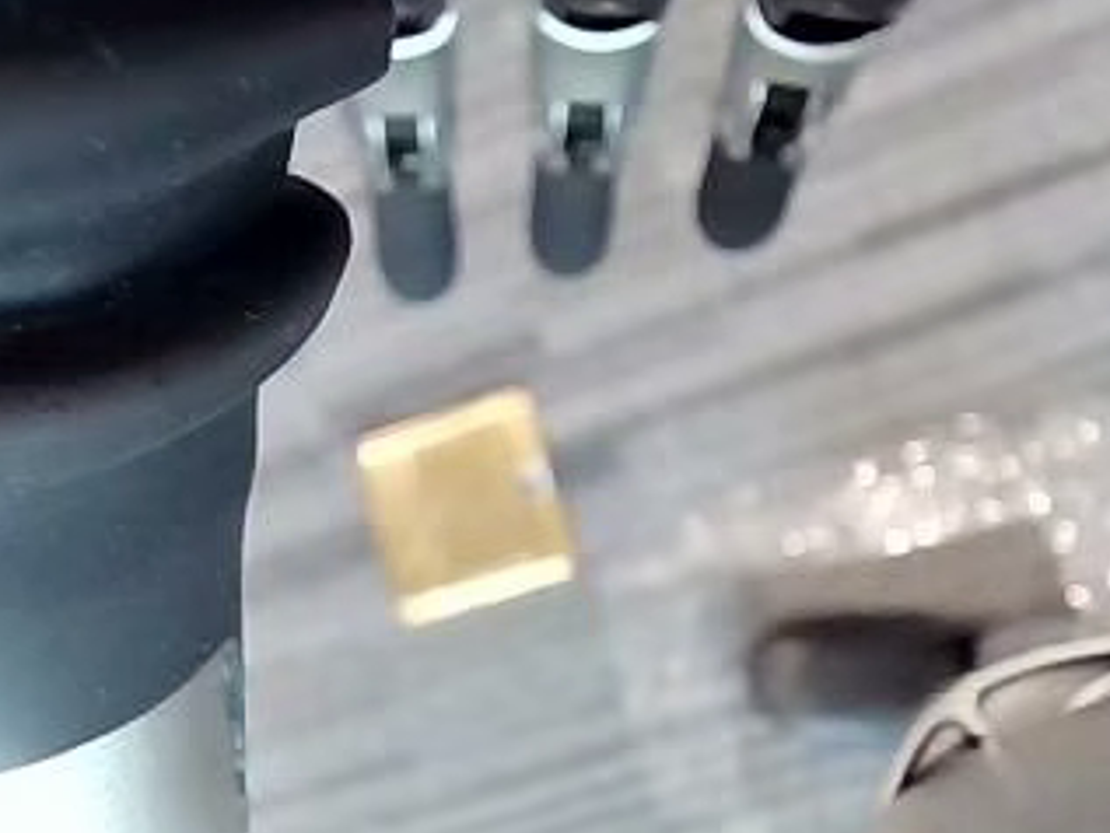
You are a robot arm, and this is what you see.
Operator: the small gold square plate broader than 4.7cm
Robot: yes
